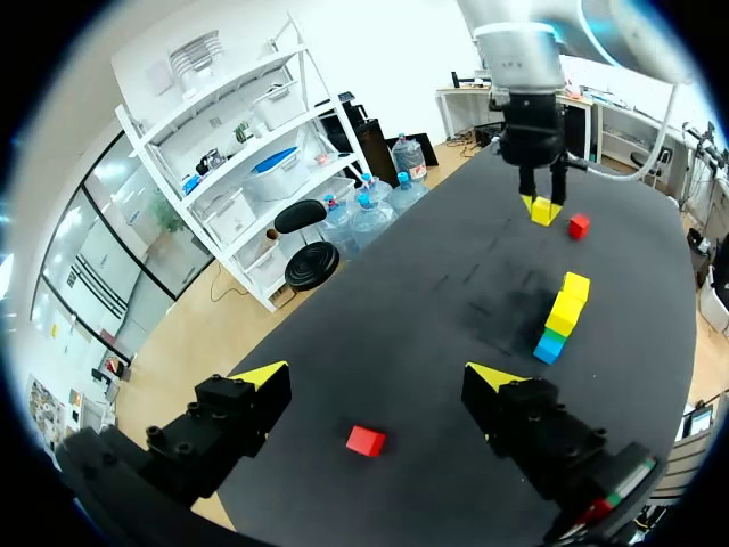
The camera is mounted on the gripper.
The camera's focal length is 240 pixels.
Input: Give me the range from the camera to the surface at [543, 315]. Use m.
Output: 0.268 m
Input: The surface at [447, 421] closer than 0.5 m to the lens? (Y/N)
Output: Y
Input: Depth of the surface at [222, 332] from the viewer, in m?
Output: 1.693 m
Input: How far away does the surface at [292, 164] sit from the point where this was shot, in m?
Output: 1.254 m
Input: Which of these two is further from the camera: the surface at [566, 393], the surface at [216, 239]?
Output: The surface at [216, 239]
